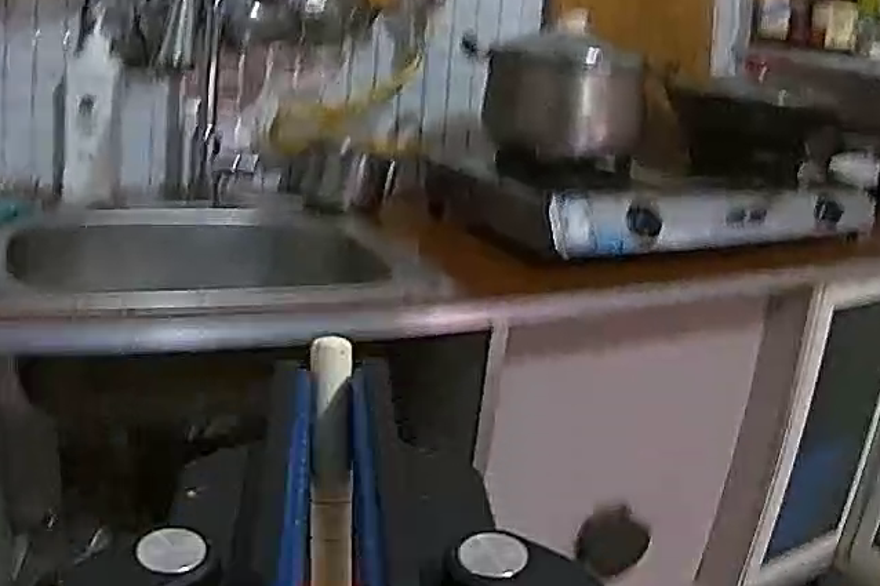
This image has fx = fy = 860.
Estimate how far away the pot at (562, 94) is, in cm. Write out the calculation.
Actual size ≈ 23.1 cm
Edge pixels: (486, 86), (646, 86)
Apparent size = 646 - 486 = 160 px
Depth = focal length × actual size / apparent size = 860 × 23.1 / 160 = 124.2 cm
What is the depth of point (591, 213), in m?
1.026
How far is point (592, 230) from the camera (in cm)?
102.1
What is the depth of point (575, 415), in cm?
104.8
